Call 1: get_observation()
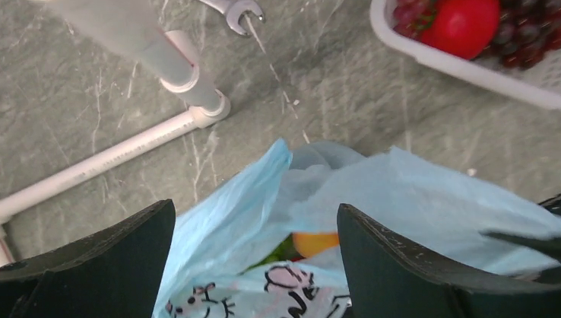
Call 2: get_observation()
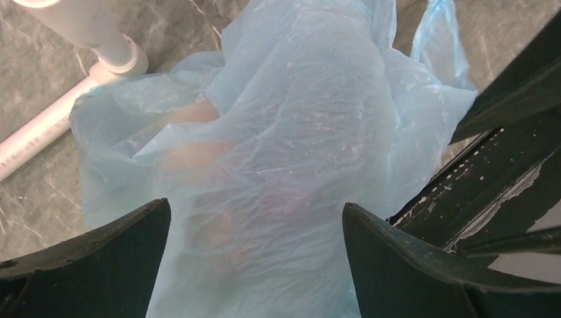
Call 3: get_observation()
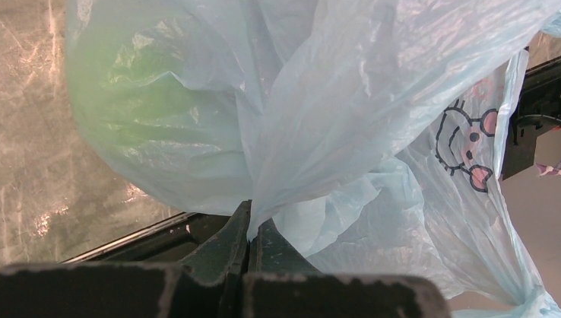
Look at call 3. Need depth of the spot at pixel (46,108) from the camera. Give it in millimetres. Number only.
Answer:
207
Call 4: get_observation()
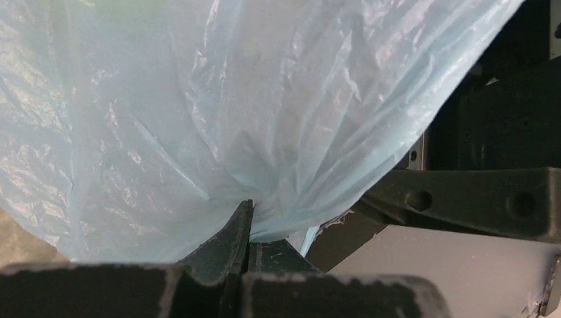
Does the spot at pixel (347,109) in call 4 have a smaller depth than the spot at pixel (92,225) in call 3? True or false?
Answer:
true
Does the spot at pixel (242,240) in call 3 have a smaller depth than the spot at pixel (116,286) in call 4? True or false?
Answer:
false
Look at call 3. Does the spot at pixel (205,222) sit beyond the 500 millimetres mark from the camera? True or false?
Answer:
false
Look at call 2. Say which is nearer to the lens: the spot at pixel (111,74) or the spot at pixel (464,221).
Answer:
spot at pixel (111,74)
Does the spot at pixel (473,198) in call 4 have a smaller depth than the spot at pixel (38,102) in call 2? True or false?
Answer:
true
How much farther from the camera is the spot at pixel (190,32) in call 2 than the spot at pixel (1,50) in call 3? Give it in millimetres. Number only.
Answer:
138
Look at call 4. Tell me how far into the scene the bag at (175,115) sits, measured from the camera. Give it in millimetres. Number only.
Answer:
234
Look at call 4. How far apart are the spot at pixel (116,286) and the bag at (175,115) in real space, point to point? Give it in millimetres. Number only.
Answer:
215
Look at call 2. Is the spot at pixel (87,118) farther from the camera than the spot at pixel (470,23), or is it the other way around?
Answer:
spot at pixel (470,23)
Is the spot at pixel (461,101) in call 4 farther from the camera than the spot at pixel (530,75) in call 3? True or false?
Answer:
false
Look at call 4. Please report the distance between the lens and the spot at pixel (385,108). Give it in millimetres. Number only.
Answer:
118
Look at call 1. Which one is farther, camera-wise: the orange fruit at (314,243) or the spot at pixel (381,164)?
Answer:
orange fruit at (314,243)
